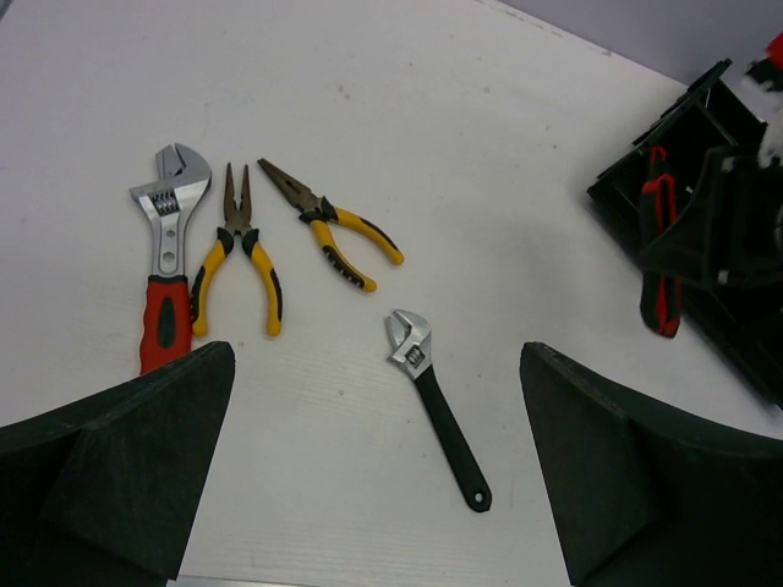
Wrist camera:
Would the NumPy slice img[:, :img.shape[1] // 2] include the red-handled wrench at (166, 201)?
yes
If you average the pixel positions of the silver wrench at (409, 330) and the red-handled wrench at (166, 201), is the result to the right or left of the red-handled wrench at (166, 201)?
right
Once the picture is rotated 180 degrees, which would have the larger top-origin y pixel value, the red-handled wrench at (166, 201) or the silver wrench at (409, 330)?
the red-handled wrench
